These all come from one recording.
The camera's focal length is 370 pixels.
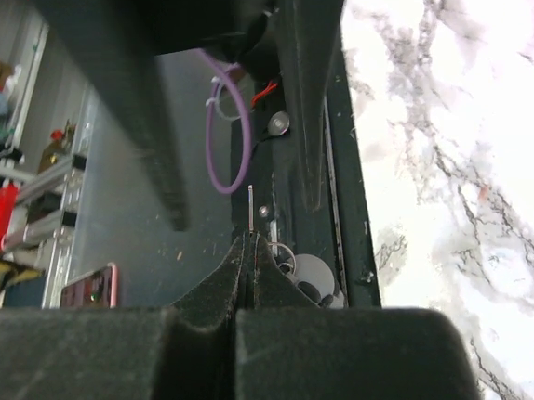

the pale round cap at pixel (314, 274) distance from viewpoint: 0.163m.
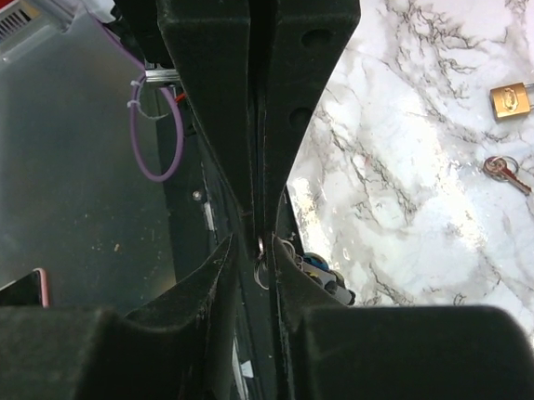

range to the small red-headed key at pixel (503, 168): 0.321m.
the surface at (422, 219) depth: 0.341m.
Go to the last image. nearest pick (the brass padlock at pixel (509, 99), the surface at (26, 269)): The brass padlock at pixel (509, 99).
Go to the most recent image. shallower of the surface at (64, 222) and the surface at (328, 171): The surface at (328, 171).
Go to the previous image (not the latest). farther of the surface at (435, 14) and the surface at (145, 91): The surface at (435, 14).
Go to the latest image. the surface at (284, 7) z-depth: 0.086m.
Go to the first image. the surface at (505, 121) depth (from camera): 0.275m.
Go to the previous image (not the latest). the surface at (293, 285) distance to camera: 0.093m.
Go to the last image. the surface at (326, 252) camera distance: 0.371m.
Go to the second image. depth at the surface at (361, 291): 0.348m.
